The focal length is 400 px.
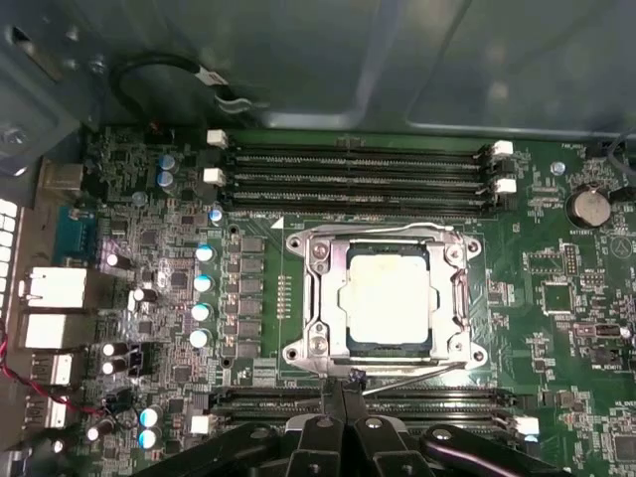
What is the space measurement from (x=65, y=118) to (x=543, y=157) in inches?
9.43

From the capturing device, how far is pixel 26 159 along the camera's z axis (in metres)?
0.155

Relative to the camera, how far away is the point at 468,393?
7.69 inches

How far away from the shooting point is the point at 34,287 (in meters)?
0.167

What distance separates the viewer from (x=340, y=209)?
0.683ft

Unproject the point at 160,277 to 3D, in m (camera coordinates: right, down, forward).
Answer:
(-0.080, 0.017, 0.200)

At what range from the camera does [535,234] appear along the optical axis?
0.705 feet

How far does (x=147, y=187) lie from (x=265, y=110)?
75 mm

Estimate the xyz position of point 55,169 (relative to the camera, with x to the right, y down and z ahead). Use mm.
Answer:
(-122, -35, 181)

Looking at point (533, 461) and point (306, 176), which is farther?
point (306, 176)

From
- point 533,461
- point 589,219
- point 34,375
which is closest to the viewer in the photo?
point 533,461

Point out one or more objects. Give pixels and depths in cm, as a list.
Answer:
- thin latch lever (417, 376): 19.6 cm
- cpu (388, 294): 19.7 cm
- motherboard (556, 299): 20.9 cm

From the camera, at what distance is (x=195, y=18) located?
143 mm

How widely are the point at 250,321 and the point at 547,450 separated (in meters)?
0.161

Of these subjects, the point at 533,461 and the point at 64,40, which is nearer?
the point at 533,461

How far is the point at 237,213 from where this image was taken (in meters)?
0.208

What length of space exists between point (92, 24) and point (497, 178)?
193 mm

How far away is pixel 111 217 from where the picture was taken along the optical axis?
0.205m
